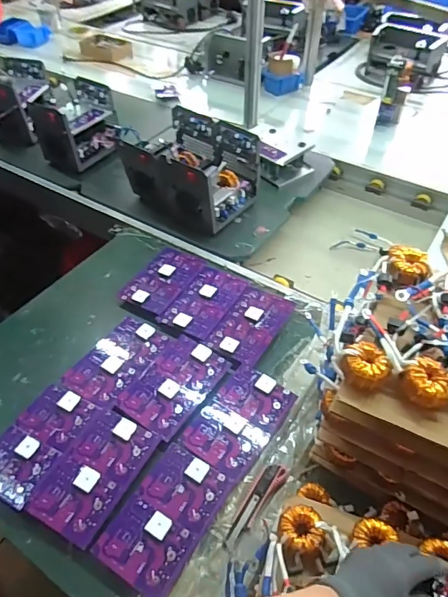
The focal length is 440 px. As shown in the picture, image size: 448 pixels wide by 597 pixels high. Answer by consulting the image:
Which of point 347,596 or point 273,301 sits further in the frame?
point 273,301

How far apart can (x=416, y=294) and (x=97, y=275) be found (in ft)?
2.395

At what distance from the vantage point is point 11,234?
2037 millimetres

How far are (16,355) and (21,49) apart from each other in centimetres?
187.8

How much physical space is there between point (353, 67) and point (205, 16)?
950mm

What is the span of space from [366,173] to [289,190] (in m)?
0.299

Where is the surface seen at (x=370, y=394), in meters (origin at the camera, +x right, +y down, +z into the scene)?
(0.193, 0.126, 0.574)

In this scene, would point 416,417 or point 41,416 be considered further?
point 41,416

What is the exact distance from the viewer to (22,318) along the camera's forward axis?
0.962 m

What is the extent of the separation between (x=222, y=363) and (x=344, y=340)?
0.994ft

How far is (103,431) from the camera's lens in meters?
0.765

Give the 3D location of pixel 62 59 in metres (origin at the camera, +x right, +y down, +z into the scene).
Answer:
(-0.727, -1.075, 2.040)

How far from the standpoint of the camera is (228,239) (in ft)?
3.778

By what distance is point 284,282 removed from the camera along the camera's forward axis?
1.079 meters

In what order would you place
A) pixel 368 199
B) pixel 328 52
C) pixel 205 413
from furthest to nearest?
1. pixel 328 52
2. pixel 368 199
3. pixel 205 413

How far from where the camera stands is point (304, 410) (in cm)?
82.3

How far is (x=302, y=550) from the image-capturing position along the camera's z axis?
21.66 inches

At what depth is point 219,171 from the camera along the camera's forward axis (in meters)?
1.213

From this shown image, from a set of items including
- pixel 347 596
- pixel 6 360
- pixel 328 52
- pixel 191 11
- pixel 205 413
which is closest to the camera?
pixel 347 596

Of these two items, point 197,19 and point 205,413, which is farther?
point 197,19

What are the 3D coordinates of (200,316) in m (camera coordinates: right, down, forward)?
(-0.051, 0.039, 0.951)

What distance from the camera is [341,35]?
2.122 m

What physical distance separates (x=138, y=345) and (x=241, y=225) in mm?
480
